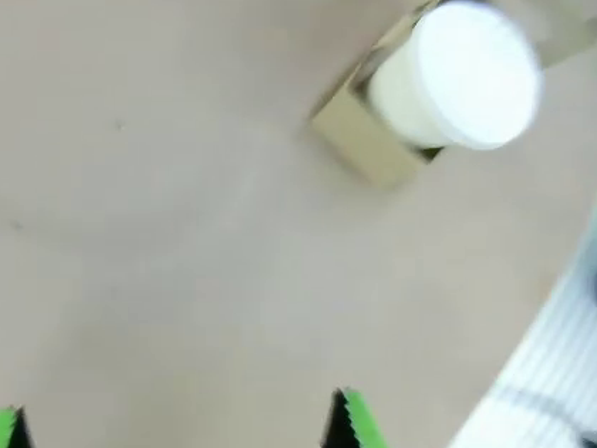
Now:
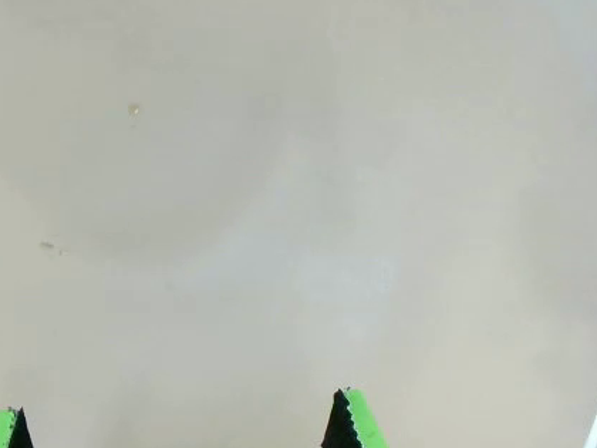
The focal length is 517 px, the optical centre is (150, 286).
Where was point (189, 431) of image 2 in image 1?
[99, 406]
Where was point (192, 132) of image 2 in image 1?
[164, 165]
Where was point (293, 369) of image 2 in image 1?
[191, 378]
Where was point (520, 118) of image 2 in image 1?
[443, 231]
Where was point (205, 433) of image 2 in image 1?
[111, 409]
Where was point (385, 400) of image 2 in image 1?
[255, 420]
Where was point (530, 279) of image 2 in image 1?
[400, 361]
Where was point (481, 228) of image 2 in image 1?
[373, 310]
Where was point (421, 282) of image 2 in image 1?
[310, 339]
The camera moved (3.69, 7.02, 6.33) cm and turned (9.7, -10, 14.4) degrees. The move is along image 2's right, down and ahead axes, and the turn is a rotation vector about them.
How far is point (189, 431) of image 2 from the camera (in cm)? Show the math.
In image 1: (99, 406)
Lens distortion: small
Corrected for the turn = (99, 406) rotated by (-9.7, 10, -14.4) degrees = (233, 501)
Parallax in y = 501 − 431 = 70 px
Pixels from centre = 501 − 286 = 215 px
Depth = (focal length × move down − pixels from centre × move ahead) / parallax = (517 × 7.02 − 215 × 6.33) / 70 = (3629.34 − 1360.95) / 70 = 2268.39 / 70 = 32.4 cm
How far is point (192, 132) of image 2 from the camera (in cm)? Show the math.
In image 1: (164, 165)
Lens distortion: small
Corrected for the turn = (164, 165) rotated by (-9.7, 10, -14.4) degrees = (234, 242)
Parallax in y = 242 − 132 = 110 px
Pixels from centre = 242 − 286 = -44 px
Depth = (focal length × move down − pixels from centre × move ahead) / parallax = (517 × 7.02 − (-44) × 6.33) / 110 = (3629.34 − (-278.52)) / 110 = 3907.86 / 110 = 35.5 cm
